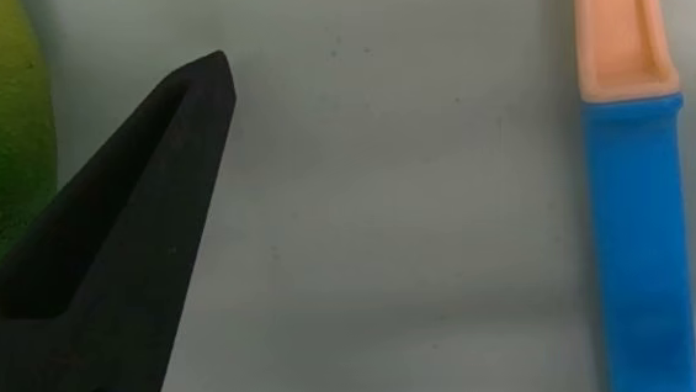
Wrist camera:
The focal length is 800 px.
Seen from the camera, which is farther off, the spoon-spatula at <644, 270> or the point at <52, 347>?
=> The spoon-spatula at <644, 270>.
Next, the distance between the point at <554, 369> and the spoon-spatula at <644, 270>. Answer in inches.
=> 1 inch.
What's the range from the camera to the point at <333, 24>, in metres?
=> 0.13 metres.
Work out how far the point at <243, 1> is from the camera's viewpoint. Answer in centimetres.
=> 13 centimetres.
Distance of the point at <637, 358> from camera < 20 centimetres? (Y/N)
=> Y.
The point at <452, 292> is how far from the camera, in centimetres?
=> 14 centimetres.
